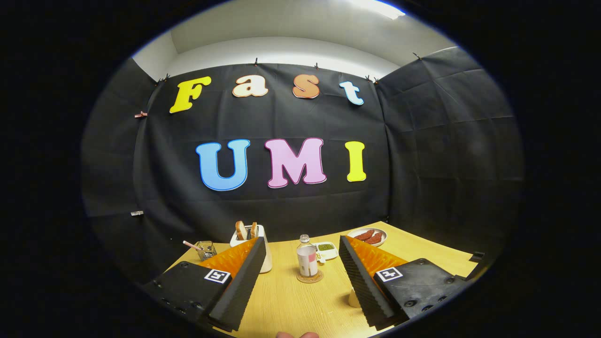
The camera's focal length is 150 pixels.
The distance from the camera to the coaster at (x=310, y=280) comes out to 15 inches.
From the lens, the spot at (x=265, y=62) is about 34 inches away.
The distance from the camera to the spot at (x=355, y=179) is 40 inches.
The distance between the lens and the spot at (x=320, y=226) is 36 inches.
The 3D distance between the spot at (x=320, y=226) and the coaster at (x=310, y=280) comes to 21 inches.
